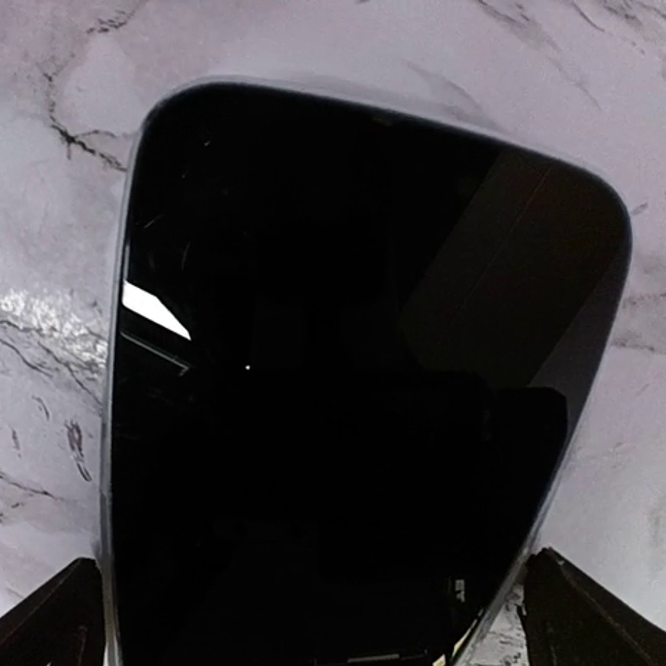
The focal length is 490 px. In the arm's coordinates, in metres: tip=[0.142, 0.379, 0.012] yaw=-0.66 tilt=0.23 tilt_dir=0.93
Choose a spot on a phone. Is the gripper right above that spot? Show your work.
Phone: at (353, 387)
Where the gripper would land: (317, 591)
Gap right in the picture ≈ 0.006 m
Gap up in the picture ≈ 0.046 m
Picture right, in the arm's axes = (cos(yaw), sin(yaw)) = (cos(-0.66), sin(-0.66)) = (0.790, -0.613)
Picture up, in the arm's axes = (-sin(yaw), cos(yaw)) = (0.613, 0.790)
Move = gap right × picture right + gap up × picture up = 0.006 × (0.790, -0.613) + 0.046 × (0.613, 0.790) = (0.033, 0.033) m
Goal = tip + move = (0.142, 0.379) + (0.033, 0.033) = (0.175, 0.412) m
Length of the move = √(0.033² + 0.033²) = 0.047 m
Lined up (within 0.02 m)? 0.047 ≥ 0.02, so no
